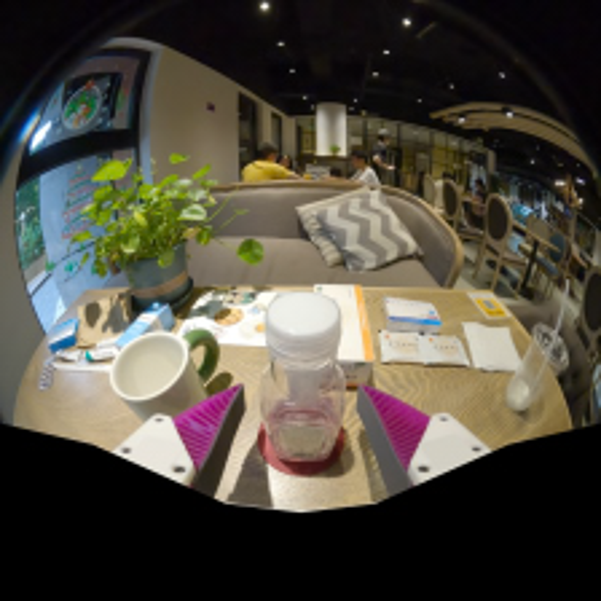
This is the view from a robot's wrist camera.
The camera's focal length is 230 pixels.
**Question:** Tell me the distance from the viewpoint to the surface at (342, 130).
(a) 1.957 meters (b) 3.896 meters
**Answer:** b

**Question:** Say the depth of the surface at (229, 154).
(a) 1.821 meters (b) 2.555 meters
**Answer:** b

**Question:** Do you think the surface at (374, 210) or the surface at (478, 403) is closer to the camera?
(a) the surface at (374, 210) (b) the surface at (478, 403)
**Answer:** b

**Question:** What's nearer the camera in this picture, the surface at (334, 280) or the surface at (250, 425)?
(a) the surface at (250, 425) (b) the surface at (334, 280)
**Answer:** a

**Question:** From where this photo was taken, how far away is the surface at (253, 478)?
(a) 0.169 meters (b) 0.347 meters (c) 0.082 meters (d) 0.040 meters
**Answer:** a

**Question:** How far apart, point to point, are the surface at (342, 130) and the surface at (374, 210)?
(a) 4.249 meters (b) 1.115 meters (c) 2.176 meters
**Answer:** a

